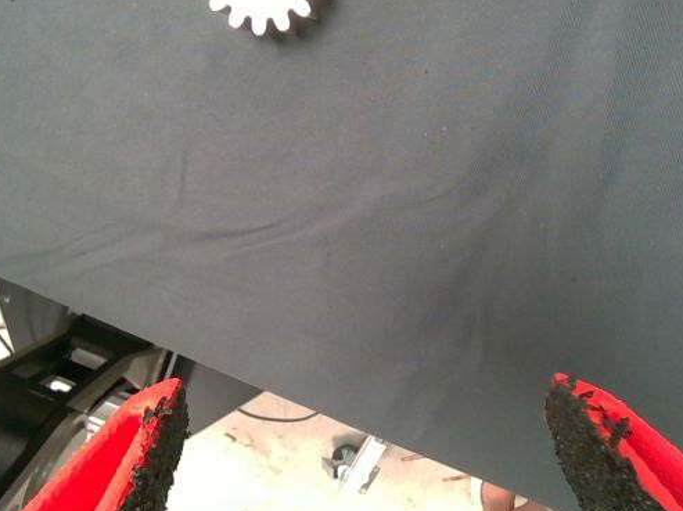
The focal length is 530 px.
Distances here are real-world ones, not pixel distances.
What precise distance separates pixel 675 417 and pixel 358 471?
1121mm

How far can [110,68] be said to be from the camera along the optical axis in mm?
240

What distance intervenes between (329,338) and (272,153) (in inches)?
3.90

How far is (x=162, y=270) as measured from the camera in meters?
0.271

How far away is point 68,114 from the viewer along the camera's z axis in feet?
0.814

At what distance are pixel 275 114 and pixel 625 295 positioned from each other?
18.5 cm

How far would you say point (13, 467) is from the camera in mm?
465

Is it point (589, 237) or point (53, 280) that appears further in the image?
point (53, 280)

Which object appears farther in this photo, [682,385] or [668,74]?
[682,385]

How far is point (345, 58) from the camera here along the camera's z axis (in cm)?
22.8

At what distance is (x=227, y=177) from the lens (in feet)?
0.830

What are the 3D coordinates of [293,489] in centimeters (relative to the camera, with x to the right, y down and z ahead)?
(-13.7, 65.9, 148.9)

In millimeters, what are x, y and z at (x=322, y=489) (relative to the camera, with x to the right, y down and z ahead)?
(-55, 655, 1483)

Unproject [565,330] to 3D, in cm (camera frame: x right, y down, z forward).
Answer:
(11.0, 3.7, 26.3)

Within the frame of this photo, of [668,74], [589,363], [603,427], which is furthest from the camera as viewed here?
[589,363]

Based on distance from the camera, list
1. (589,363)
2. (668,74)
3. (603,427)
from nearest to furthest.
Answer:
1. (603,427)
2. (668,74)
3. (589,363)

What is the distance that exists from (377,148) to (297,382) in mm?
132

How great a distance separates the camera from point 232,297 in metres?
0.273

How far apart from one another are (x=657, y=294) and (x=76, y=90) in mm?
289

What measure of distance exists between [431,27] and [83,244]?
0.648 feet

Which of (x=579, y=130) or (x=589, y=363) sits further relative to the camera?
(x=589, y=363)

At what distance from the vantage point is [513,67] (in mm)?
225

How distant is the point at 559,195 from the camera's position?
9.50 inches
